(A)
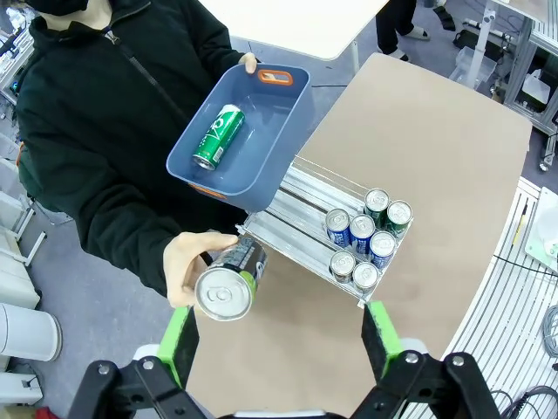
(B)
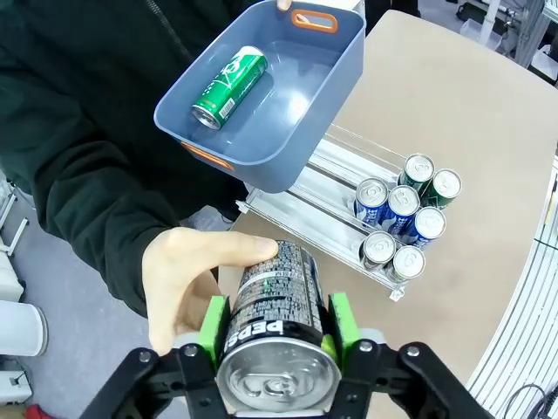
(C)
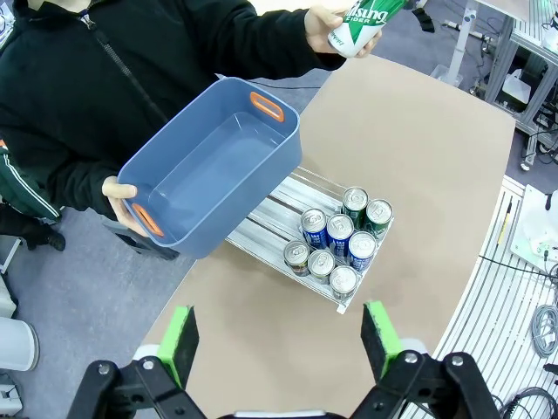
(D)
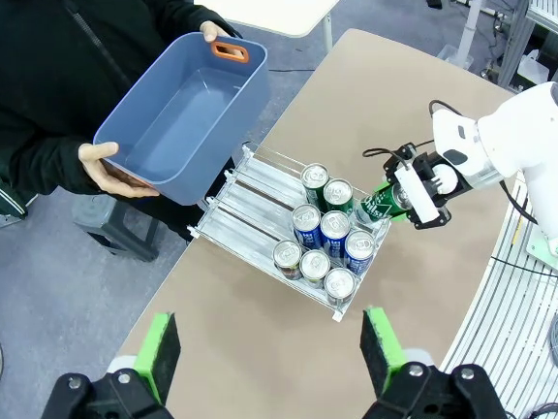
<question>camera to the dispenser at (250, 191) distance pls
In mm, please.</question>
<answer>790</answer>
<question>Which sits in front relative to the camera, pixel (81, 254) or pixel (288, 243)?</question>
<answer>pixel (288, 243)</answer>
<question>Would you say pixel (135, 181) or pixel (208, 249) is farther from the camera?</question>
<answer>pixel (208, 249)</answer>
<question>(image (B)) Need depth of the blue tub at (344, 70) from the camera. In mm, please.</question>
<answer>370</answer>
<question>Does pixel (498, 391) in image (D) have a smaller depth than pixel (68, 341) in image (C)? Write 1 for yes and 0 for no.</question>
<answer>1</answer>
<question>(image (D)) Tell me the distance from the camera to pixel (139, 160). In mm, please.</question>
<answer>582</answer>
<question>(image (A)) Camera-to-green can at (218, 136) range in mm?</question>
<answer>578</answer>
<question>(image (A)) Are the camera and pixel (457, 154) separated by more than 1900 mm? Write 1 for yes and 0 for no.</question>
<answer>0</answer>
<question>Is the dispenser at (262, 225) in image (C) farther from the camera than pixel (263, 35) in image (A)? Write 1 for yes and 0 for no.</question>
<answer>0</answer>
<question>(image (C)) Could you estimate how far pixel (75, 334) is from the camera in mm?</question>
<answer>1653</answer>
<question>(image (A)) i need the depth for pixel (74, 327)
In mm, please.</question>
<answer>1837</answer>
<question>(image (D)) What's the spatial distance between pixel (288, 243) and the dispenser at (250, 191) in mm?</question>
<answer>225</answer>
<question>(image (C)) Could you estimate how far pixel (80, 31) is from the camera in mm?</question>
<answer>438</answer>
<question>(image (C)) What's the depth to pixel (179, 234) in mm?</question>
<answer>510</answer>
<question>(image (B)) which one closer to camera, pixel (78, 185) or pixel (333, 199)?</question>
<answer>pixel (78, 185)</answer>
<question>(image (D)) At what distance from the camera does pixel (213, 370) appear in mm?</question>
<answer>660</answer>
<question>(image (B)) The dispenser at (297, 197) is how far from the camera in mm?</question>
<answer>661</answer>
